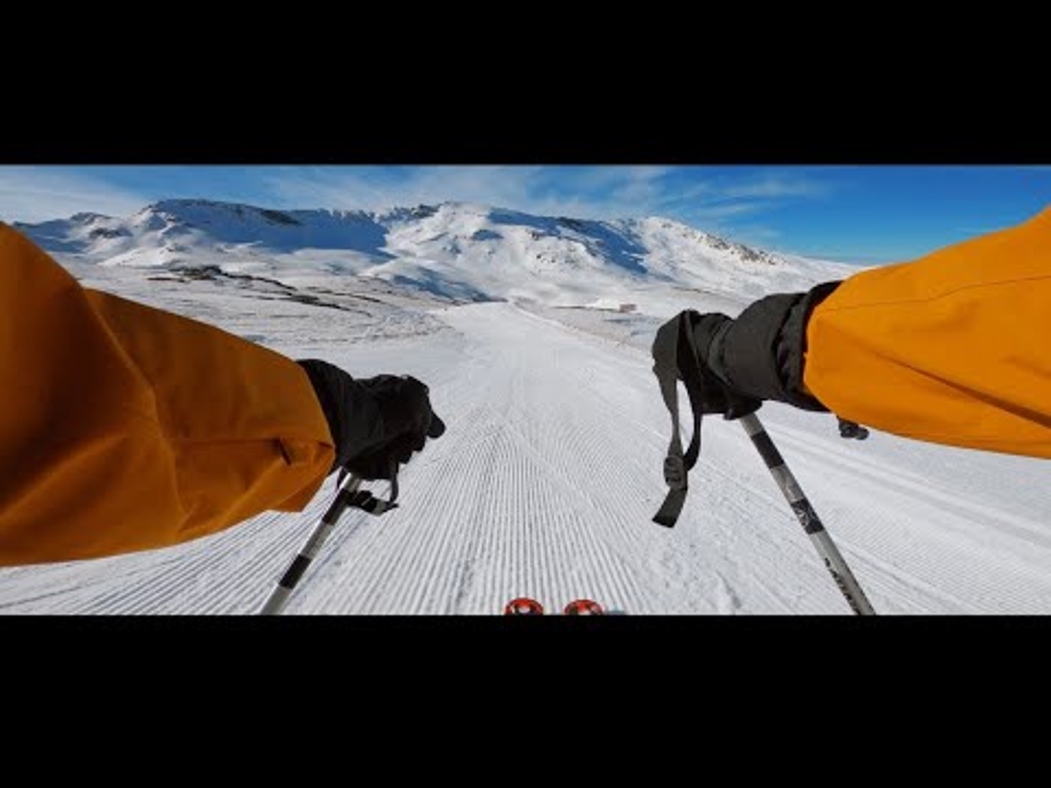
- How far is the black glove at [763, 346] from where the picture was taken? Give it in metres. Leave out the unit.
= 0.760
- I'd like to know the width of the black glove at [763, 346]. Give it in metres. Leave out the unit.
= 0.128
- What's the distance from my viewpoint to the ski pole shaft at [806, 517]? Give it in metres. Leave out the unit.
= 1.187
